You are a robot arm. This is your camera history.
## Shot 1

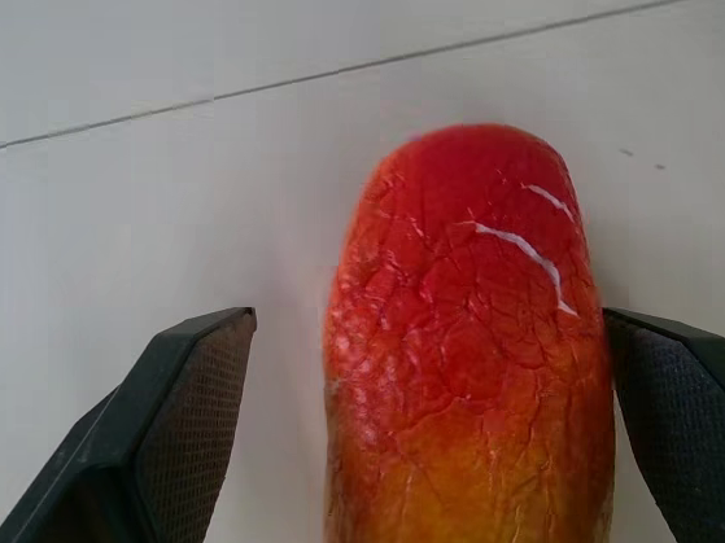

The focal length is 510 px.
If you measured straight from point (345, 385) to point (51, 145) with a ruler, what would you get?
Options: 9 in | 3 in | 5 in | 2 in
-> 5 in
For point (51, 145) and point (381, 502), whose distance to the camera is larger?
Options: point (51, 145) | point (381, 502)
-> point (51, 145)
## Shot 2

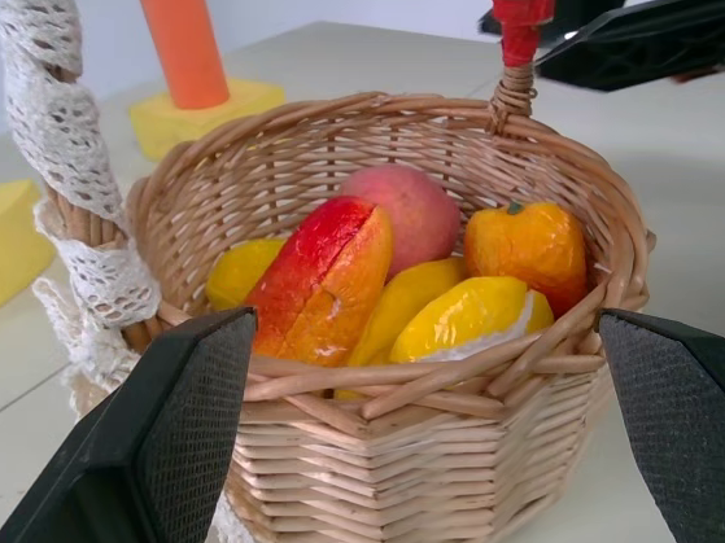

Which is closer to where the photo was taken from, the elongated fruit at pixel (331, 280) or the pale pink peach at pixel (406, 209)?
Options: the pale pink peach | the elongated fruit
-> the elongated fruit
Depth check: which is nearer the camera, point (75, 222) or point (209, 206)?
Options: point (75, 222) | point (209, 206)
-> point (75, 222)
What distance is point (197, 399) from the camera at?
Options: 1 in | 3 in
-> 3 in
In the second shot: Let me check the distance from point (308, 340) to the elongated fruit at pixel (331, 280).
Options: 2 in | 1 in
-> 1 in
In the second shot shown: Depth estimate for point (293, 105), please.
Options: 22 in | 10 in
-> 10 in
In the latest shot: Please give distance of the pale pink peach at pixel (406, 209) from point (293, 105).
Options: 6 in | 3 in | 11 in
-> 3 in
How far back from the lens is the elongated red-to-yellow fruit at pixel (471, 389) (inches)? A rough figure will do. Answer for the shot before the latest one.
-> 3 in
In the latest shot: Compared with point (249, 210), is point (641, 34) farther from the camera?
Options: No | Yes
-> No
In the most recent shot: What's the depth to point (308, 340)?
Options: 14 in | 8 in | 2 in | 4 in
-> 8 in
